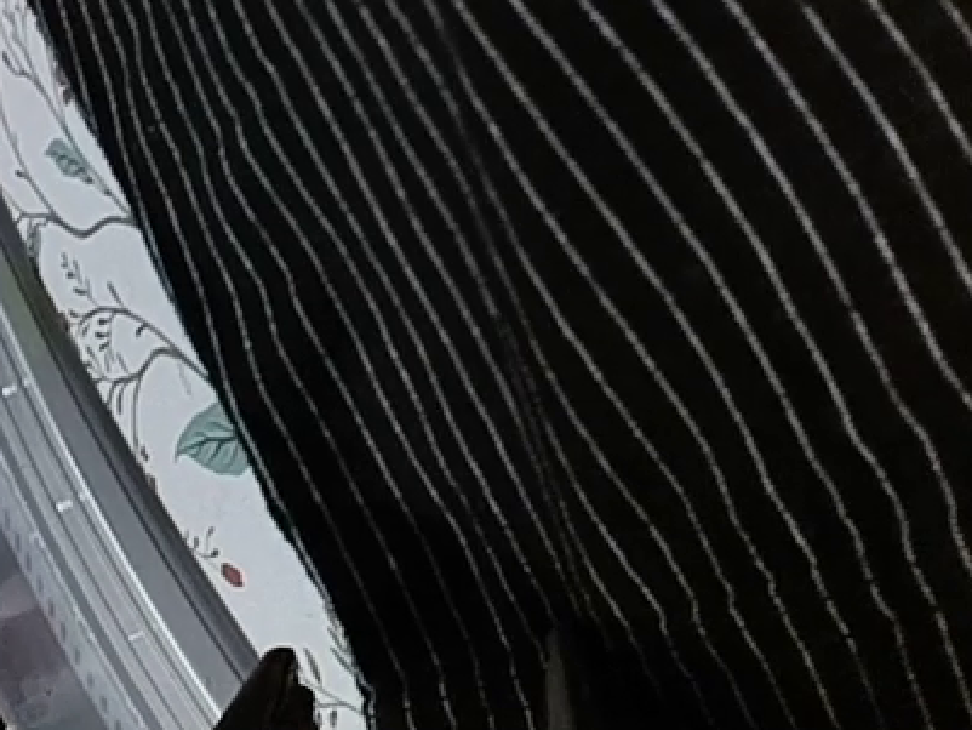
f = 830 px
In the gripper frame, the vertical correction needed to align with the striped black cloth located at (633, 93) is 7 centimeters up.
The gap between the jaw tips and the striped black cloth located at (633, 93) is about 7 centimeters.
